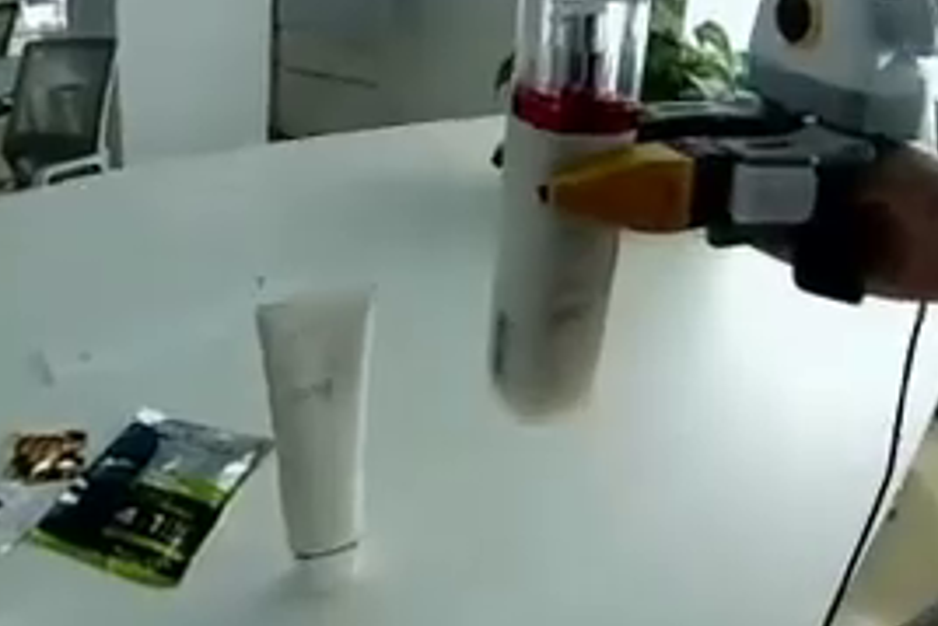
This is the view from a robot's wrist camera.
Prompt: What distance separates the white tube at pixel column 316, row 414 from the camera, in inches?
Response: 14.0 inches

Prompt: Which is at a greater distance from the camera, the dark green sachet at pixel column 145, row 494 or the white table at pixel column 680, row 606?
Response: the dark green sachet

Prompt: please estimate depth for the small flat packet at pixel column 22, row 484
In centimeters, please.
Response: 46.6 centimeters

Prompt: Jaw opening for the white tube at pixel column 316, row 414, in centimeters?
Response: 4.8 centimeters

